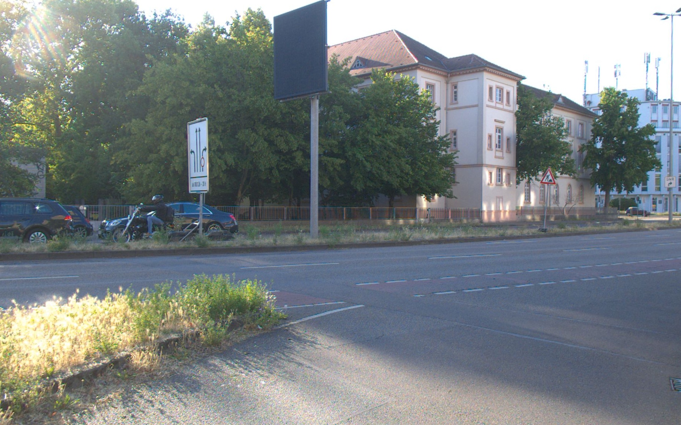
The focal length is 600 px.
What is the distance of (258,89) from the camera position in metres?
35.7

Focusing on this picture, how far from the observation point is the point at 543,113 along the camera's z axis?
5809 cm

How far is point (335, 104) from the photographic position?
128ft

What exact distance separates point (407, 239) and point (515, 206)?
3756 cm

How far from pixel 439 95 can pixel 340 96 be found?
18.2 m

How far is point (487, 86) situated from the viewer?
52.3m

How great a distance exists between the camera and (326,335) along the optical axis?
7275mm

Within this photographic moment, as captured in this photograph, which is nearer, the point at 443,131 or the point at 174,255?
the point at 174,255

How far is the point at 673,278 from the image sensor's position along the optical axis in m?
13.1

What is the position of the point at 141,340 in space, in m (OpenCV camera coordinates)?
(-1.97, 1.20, 5.99)

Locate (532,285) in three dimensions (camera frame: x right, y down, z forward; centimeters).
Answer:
(372, 135, 1169)

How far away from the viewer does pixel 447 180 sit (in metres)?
45.4

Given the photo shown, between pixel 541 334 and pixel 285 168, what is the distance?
3343cm

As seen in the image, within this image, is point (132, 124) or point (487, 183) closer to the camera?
point (132, 124)

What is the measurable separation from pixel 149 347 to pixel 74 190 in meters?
36.4

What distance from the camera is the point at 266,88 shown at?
116 ft

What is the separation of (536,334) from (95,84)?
4050 centimetres

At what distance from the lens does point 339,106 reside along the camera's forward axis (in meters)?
40.7

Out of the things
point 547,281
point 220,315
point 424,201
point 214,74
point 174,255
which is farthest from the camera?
point 424,201

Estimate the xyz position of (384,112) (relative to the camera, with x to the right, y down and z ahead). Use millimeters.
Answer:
(3027, -6475, 40909)

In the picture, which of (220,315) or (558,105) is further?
(558,105)

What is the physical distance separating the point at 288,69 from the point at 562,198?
5982 cm

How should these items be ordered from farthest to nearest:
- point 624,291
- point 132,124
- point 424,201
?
point 424,201, point 132,124, point 624,291
